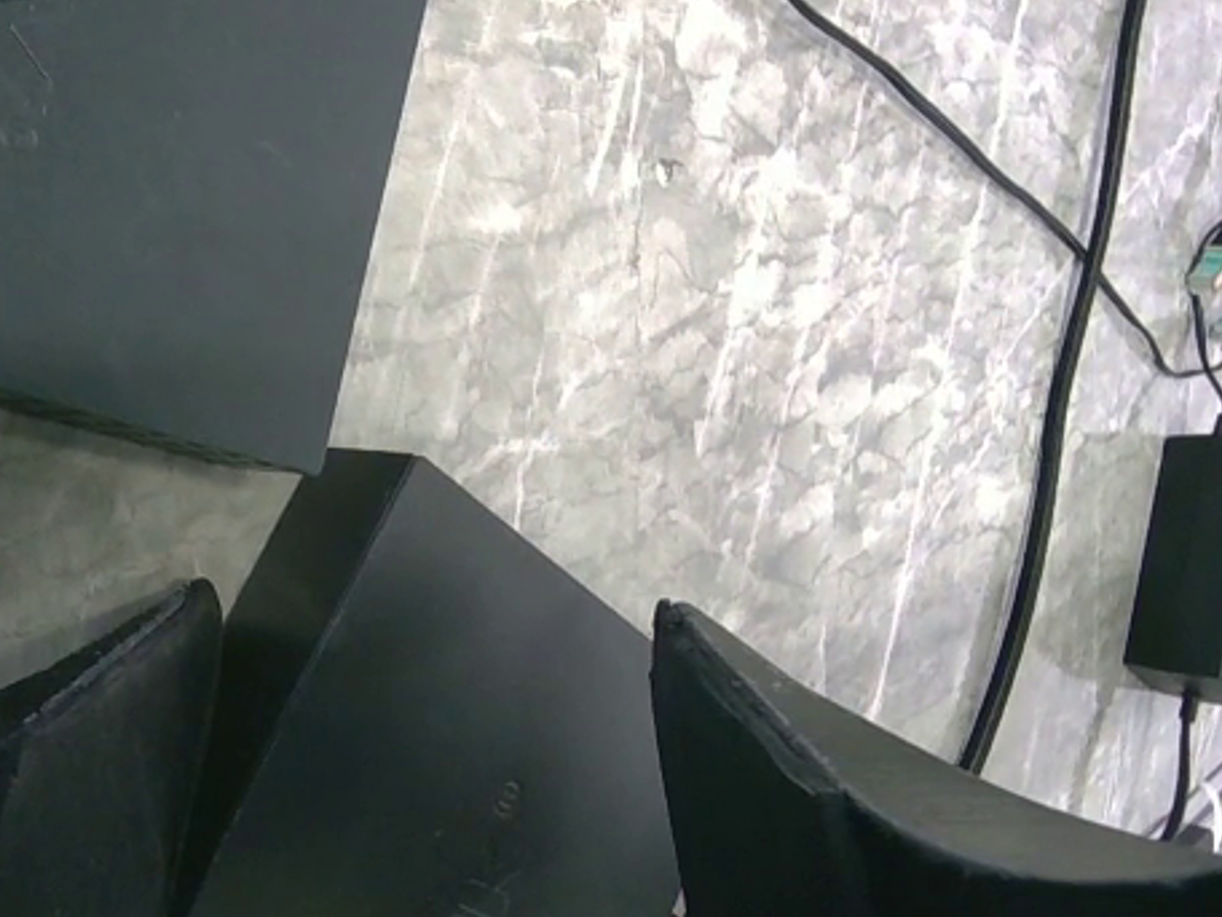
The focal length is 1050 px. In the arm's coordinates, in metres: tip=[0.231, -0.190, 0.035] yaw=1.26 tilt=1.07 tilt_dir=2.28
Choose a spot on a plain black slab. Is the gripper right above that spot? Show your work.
Plain black slab: pixel (22, 124)
Where the gripper would land: (431, 619)
Error right in the picture ≈ -0.058 m
Error up in the picture ≈ 0.057 m
Picture right, in the arm's axes = (cos(yaw), sin(yaw)) = (cos(1.26), sin(1.26)) = (0.306, 0.952)
Picture up, in the arm's axes = (-sin(yaw), cos(yaw)) = (-0.952, 0.306)
Move = error right × picture right + error up × picture up = -0.058 × (0.306, 0.952) + 0.057 × (-0.952, 0.306) = (-0.072, -0.038) m
Goal = tip + move = (0.231, -0.190) + (-0.072, -0.038) = (0.159, -0.228) m
Distance to move = √((-0.072)² + (-0.038)²) = 0.081 m
Lined up (within 0.02 m)? 0.081 ≥ 0.02, so no
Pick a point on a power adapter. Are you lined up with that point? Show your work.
Power adapter: pixel (1212, 548)
Where the gripper would land: (431, 619)
Error right in the picture ≈ 0.420 m
Error up in the picture ≈ -0.011 m (measured parallel to the ground, though from here the point appears above the landing spot)
Picture right, in the arm's axes = (cos(yaw), sin(yaw)) = (cos(1.26), sin(1.26)) = (0.306, 0.952)
Picture up, in the arm's axes = (-sin(yaw), cos(yaw)) = (-0.952, 0.306)
Move = error right × picture right + error up × picture up = 0.420 × (0.306, 0.952) + (-0.011) × (-0.952, 0.306) = (0.139, 0.396) m
Goal = tip + move = (0.231, -0.190) + (0.139, 0.396) = (0.370, 0.206) m
Distance to move = √(0.139² + 0.396²) = 0.420 m
Lined up (within 0.02 m)? 0.420 ≥ 0.02, so no
